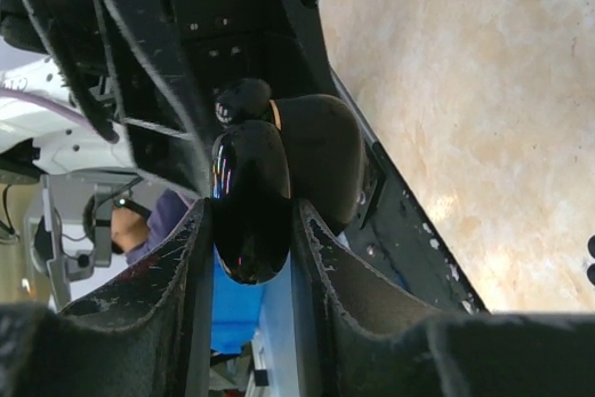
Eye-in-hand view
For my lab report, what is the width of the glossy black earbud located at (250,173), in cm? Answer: 2.1
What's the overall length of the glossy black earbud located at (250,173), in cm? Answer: 4.4
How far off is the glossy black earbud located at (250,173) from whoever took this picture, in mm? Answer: 126
